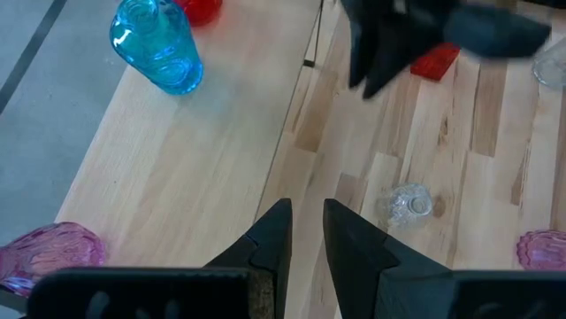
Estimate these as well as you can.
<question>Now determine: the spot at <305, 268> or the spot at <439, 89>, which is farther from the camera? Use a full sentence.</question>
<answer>Seen from the camera, of the spot at <305, 268> and the spot at <439, 89> the further one is the spot at <439, 89>.</answer>
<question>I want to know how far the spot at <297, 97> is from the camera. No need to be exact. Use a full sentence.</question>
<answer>From the lens, the spot at <297, 97> is about 19 in away.</answer>
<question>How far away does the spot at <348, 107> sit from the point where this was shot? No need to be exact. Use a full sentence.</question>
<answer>In camera coordinates, the spot at <348, 107> has a depth of 18 in.</answer>
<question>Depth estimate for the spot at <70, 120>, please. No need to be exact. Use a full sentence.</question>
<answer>The estimated depth of the spot at <70, 120> from the camera is 55 in.</answer>
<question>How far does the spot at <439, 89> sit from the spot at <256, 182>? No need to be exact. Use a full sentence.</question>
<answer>The real-world distance between the spot at <256, 182> and the spot at <439, 89> is approximately 14 in.</answer>
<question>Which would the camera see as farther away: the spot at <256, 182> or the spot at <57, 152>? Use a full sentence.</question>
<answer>Between the spot at <256, 182> and the spot at <57, 152>, the greater distance from the camera belongs to the spot at <57, 152>.</answer>
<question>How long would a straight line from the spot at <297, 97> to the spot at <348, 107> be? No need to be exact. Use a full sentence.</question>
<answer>The estimated distance from the spot at <348, 107> to the spot at <297, 97> is 3 in.</answer>
